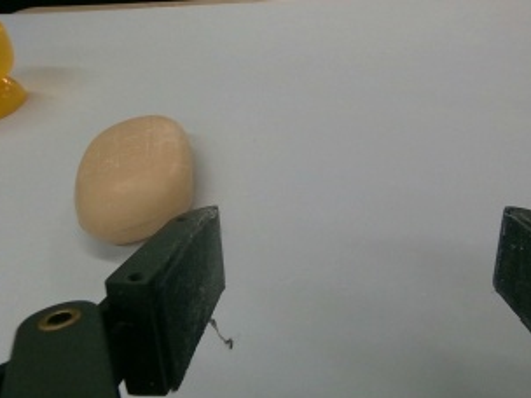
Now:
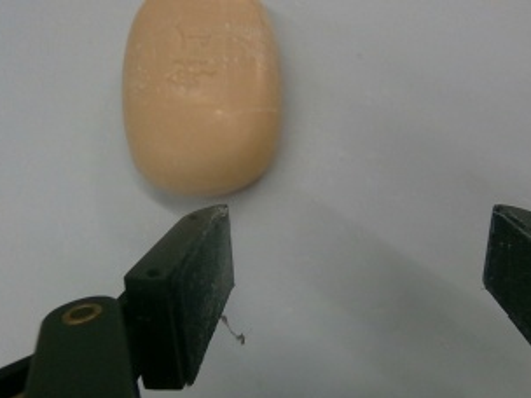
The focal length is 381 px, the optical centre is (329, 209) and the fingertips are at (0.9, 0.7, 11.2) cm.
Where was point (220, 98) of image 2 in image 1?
[145, 165]
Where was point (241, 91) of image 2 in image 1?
[160, 158]
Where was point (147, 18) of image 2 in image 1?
[96, 141]
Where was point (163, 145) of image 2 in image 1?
[102, 201]
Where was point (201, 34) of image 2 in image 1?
[132, 137]
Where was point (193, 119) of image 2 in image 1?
[124, 179]
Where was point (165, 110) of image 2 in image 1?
[104, 180]
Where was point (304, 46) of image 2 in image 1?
[215, 146]
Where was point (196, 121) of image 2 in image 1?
[127, 180]
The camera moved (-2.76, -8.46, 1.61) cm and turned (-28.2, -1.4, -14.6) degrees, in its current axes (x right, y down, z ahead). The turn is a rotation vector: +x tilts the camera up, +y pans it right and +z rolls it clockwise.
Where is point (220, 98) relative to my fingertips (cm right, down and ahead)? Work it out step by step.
Same point in image 1: (145, 165)
Lens distortion: small
With the camera's turn undone = (145, 165) rotated by (28.2, 1.4, 14.6) degrees = (161, -112)
Parallax in y = -112 − 98 = -210 px
Pixels from centre = -112 − 209 = -321 px
Depth = (focal length × move down − pixels from centre × move ahead) / parallax = (381 × (-8.46) − (-321) × 1.61) / (-210) = (-3223.26 − (-516.81)) / (-210) = -2706.45 / (-210) = 12.9 cm
Right of the camera = (x − centre x) × depth / focal length = (220 − 329) × 12.9 / 381 = -3.7 cm
Down from the camera = (y − centre y) × depth / focal length = (98 − 209) × 12.9 / 381 = -3.8 cm
From the fingertips = (right, down, depth) − fingertips = (-3.7, -3.8, 12.9) − (0.9, 0.7, 11.2) = (-4.6, -4.5, 1.7) cm
If I closed now, would that point be between the fingertips? no
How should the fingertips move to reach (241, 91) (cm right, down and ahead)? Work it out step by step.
Same point in image 1: (160, 158)
Lens distortion: small
With the camera's turn undone = (160, 158) rotated by (28.2, 1.4, 14.6) degrees = (180, -118)
Parallax in y = -118 − 91 = -209 px
Pixels from centre = -118 − 209 = -327 px
Depth = (focal length × move down − pixels from centre × move ahead) / parallax = (381 × (-8.46) − (-327) × 1.61) / (-209) = (-3223.26 − (-526.47)) / (-209) = -2696.79 / (-209) = 12.9 cm
Right of the camera = (x − centre x) × depth / focal length = (241 − 329) × 12.9 / 381 = -3.0 cm
Down from the camera = (y − centre y) × depth / focal length = (91 − 209) × 12.9 / 381 = -4.0 cm
From the fingertips = (right, down, depth) − fingertips = (-3.0, -4.0, 12.9) − (0.9, 0.7, 11.2) = (-3.9, -4.7, 1.7) cm
If I closed now, would that point be between the fingertips? no
